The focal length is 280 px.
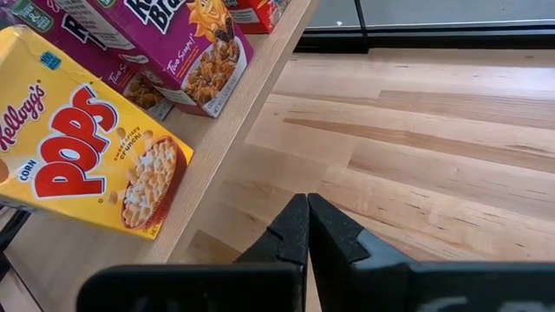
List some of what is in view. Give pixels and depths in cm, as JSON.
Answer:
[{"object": "shelf", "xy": [247, 100], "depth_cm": 22.5}]

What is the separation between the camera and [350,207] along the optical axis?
304mm

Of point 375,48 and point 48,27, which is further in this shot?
point 375,48

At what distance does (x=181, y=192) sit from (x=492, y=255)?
0.26 m

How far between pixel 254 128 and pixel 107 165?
0.27 meters

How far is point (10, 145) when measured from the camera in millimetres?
126

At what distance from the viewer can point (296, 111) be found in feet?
1.31

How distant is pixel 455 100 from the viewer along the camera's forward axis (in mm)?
309

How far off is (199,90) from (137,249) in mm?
124

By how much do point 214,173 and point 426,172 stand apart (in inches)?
8.41

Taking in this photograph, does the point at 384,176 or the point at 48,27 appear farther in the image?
the point at 384,176

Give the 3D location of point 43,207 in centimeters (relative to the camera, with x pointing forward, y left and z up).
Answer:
(13.8, 11.8, -2.5)

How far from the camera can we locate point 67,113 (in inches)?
5.66

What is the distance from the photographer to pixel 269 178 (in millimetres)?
366

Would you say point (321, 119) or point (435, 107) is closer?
point (435, 107)

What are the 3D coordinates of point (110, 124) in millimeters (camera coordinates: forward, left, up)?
(163, 101, 19)

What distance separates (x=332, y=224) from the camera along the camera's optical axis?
0.255 feet

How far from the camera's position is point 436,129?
303 mm
